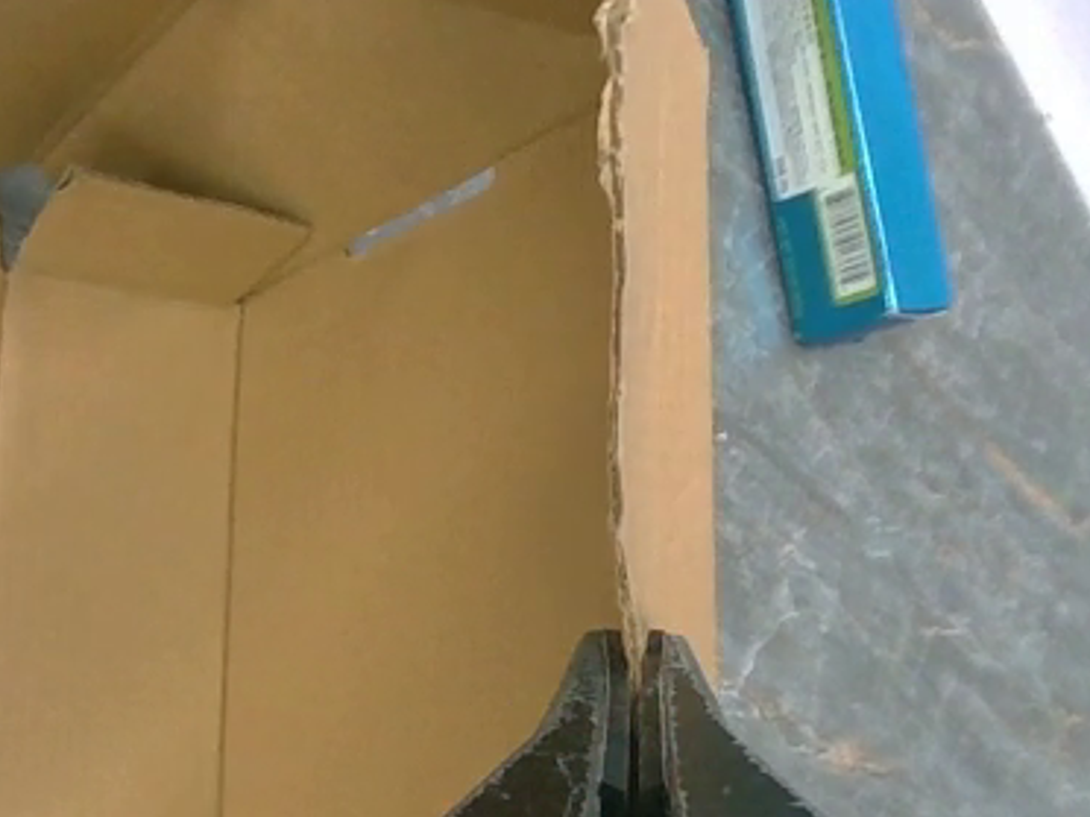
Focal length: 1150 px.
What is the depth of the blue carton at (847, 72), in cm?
43.7
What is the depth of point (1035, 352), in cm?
55.9
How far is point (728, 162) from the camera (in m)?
0.446
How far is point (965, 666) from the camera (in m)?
0.501
